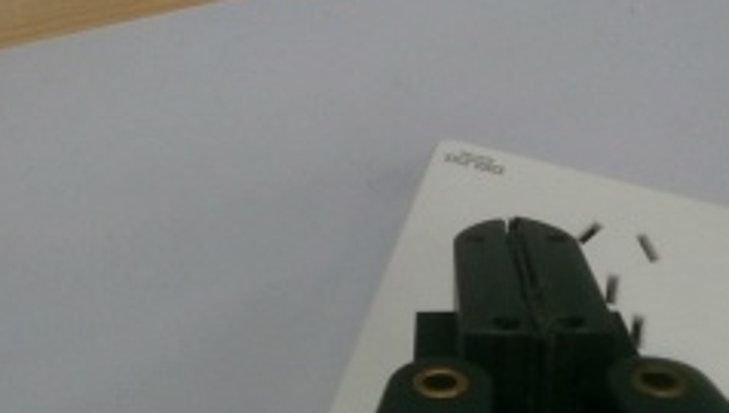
<question>Between the spot at 457,347 and the spot at 715,252, which is further from where the shot was taken?</question>
<answer>the spot at 715,252</answer>
<question>The spot at 509,111 — depth in m?</question>
<answer>0.214 m</answer>
<question>Let me know the depth of the spot at 699,41. Answer in m.</question>
<answer>0.241 m</answer>
<question>Camera distance of the spot at 359,35 in m?</question>
<answer>0.239 m</answer>
